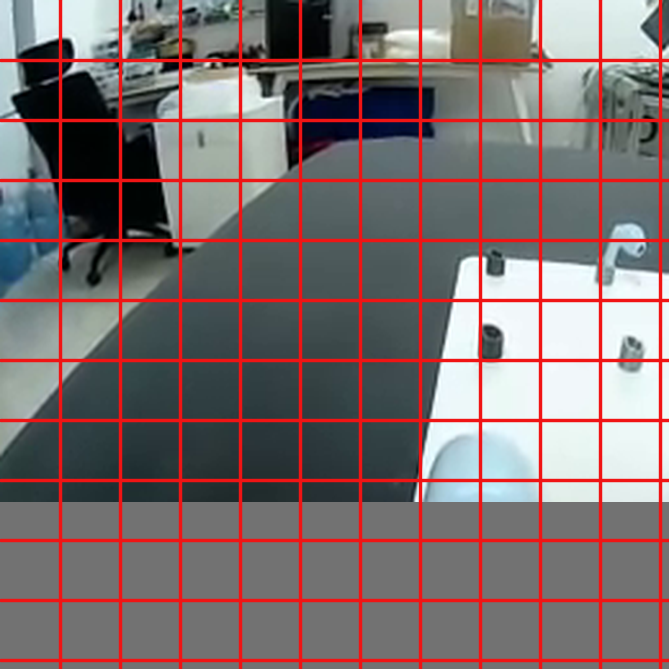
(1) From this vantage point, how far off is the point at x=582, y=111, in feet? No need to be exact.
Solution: 9 ft.
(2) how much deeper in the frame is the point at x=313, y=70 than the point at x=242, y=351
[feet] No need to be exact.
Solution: 8 ft.
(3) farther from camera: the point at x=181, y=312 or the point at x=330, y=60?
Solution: The point at x=330, y=60.
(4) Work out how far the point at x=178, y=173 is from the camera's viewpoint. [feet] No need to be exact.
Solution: 7 ft.
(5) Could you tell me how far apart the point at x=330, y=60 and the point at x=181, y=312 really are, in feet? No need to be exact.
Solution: 8 ft.
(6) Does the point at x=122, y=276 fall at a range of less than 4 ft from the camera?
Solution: No.
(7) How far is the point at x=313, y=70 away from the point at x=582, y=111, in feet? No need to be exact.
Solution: 5 ft.
